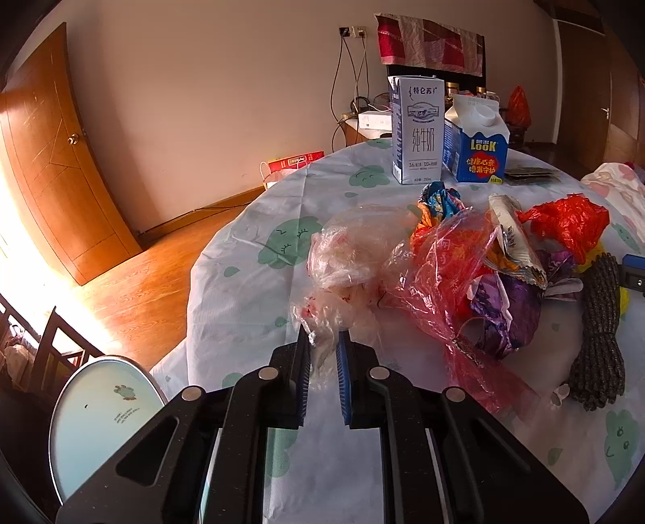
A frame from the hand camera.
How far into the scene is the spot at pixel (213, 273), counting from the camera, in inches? 7.9 inches.
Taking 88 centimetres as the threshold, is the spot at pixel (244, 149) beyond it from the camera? Yep.
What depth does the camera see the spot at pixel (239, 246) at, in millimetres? 220 millimetres.
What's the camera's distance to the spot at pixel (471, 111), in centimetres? 22.2 centimetres.
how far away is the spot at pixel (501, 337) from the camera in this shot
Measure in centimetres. 9.9 centimetres.
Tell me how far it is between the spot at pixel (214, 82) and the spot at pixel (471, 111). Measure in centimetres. 147.9 centimetres.
